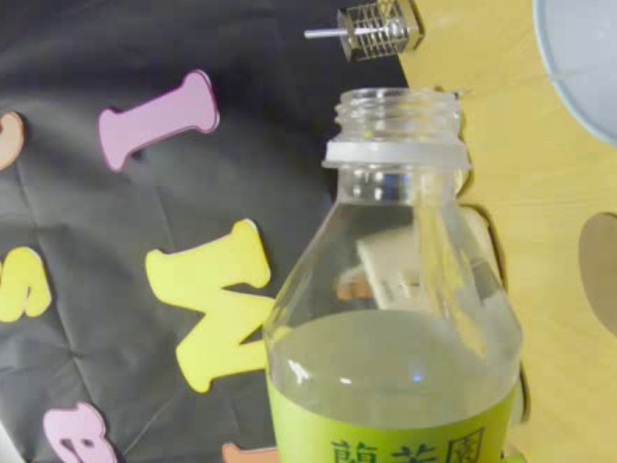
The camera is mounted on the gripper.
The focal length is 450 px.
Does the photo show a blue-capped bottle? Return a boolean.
false
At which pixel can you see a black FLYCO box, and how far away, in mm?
I don't see the black FLYCO box anywhere in the frame.
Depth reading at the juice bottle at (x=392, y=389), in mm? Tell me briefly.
In camera coordinates, the juice bottle at (x=392, y=389) has a depth of 77 millimetres.
